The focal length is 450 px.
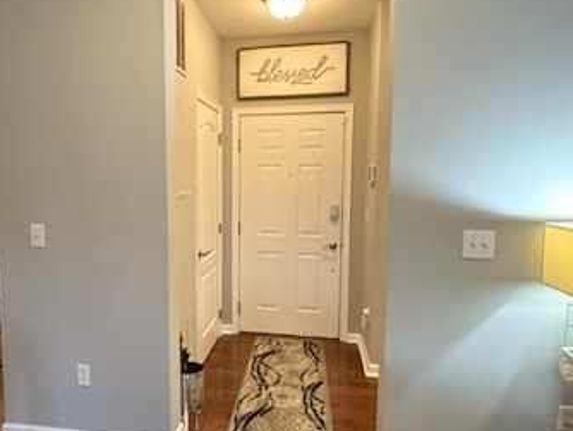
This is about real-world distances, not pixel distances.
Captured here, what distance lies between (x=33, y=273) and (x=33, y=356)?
467 mm

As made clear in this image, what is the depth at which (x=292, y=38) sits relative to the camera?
4049 mm

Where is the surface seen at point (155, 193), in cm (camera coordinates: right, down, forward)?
(-68, -11, 222)

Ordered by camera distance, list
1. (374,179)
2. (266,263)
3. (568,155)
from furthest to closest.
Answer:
(266,263) → (374,179) → (568,155)

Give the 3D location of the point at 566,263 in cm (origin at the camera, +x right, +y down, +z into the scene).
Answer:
(101, 18, 187)

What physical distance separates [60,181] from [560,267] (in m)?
2.26

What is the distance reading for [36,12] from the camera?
2174 mm

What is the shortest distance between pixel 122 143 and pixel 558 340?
219 cm

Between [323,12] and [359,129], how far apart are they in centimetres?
100

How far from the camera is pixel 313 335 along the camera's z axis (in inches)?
167

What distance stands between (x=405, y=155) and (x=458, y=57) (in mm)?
460

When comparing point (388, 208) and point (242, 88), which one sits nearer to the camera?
point (388, 208)

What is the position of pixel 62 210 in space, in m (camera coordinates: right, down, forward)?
(-1.20, -0.03, 2.25)

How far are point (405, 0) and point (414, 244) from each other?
108 centimetres

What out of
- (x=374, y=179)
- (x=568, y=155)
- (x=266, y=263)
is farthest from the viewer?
(x=266, y=263)

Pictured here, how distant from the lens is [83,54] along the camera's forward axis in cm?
218

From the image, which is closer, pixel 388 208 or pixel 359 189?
pixel 388 208

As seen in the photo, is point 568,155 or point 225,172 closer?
point 568,155

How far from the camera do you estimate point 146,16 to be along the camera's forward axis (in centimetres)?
215

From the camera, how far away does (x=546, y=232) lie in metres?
2.06

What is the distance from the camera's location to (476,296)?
7.16ft

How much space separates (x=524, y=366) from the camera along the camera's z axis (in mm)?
2197

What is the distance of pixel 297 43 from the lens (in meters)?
4.03
